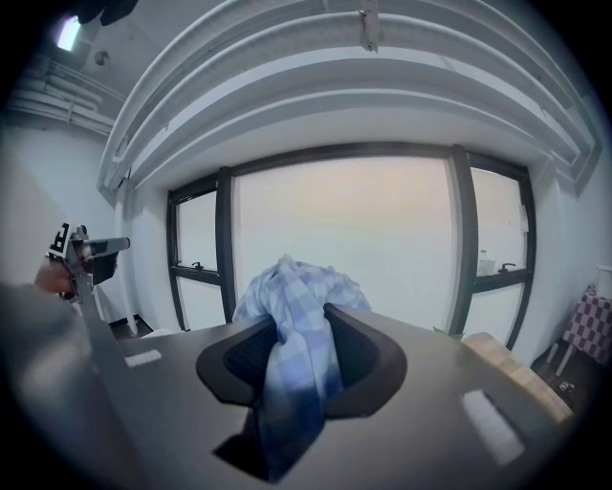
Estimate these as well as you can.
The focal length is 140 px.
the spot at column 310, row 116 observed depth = 54.9 centimetres
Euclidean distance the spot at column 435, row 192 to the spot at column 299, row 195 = 88.2 centimetres
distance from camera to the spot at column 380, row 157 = 78.1 centimetres
